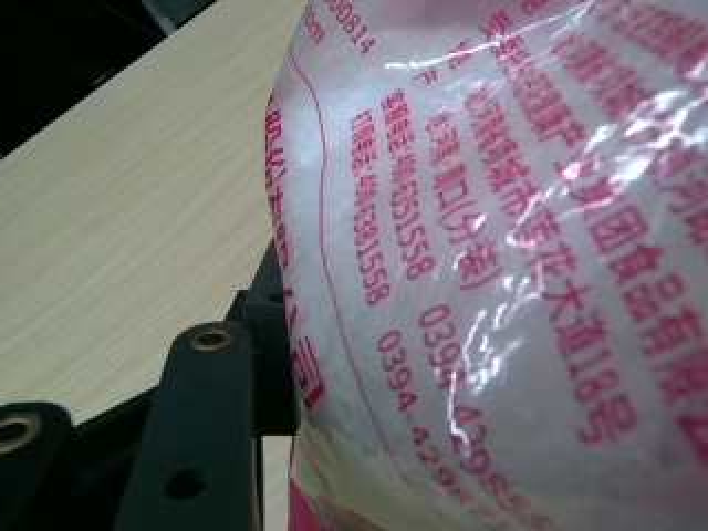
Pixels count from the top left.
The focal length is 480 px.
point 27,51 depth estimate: 1287 millimetres
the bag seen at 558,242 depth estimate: 51 millimetres
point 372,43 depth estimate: 76 millimetres
